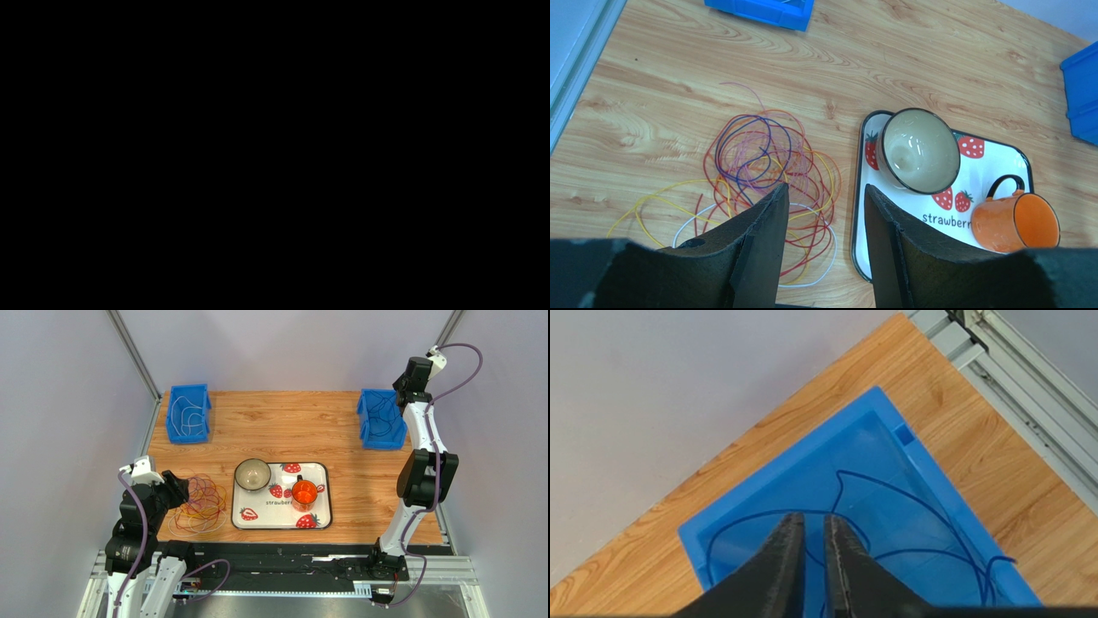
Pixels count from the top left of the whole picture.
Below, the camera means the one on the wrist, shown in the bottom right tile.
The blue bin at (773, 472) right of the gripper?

Nope

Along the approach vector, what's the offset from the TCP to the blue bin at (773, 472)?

0.117 m

